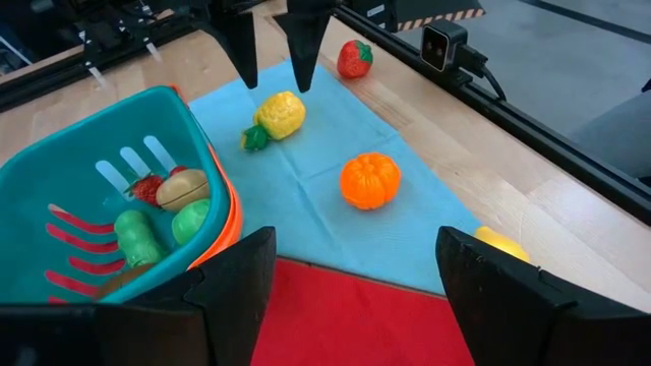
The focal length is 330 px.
> If the round green toy fruit at column 188, row 219 and the produce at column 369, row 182 were accidentally swapped, on which side of the round green toy fruit at column 188, row 219 would the produce then be, right or left?
(A) left
(B) right
A
> Would a gripper entering from the left border of the photo reach the small teal plastic basket at column 68, row 176 sooner than one entering from the right border?
(A) no
(B) yes
B
> If a ripple spread out evenly in all directions from the camera, which object would it pass first, the produce or the strawberry at column 356, row 56?
(A) the strawberry
(B) the produce
B
> Which side of the frame should the arm head for if it wants to avoid the round green toy fruit at column 188, row 219: left or right?
(A) left
(B) right
B
> In a Cartesian frame with y pointing up over the image, would subtracting the y of the produce from the y of the strawberry at column 356, row 56 give a negative or positive number?
(A) positive
(B) negative
A
> Scanning this photo from bottom to top, which do you reach first, the produce or the strawberry at column 356, row 56?
(A) the strawberry
(B) the produce
B
